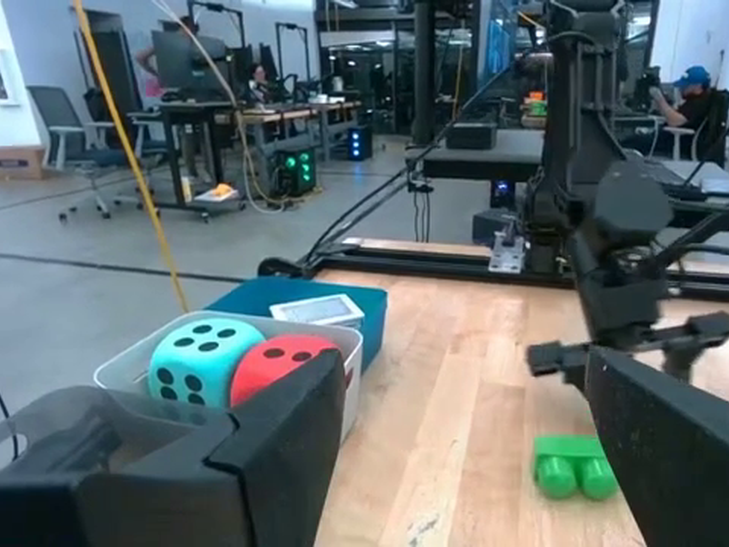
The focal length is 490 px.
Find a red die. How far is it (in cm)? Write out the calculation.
Position in the image: (283, 351)
Edge pixels: (231, 383), (316, 337)
Apparent size = √((316 − 231)² + (383 − 337)²) = 97 px
Real size ≈ 8.2 cm
Distance from the camera = focal length × real size / apparent size = 490 × 8.2 / 97 = 41.4 cm
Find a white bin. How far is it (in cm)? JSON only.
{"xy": [120, 374], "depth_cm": 41.3}
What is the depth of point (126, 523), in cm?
4.0
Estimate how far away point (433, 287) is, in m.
0.77
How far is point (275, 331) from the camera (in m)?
0.48
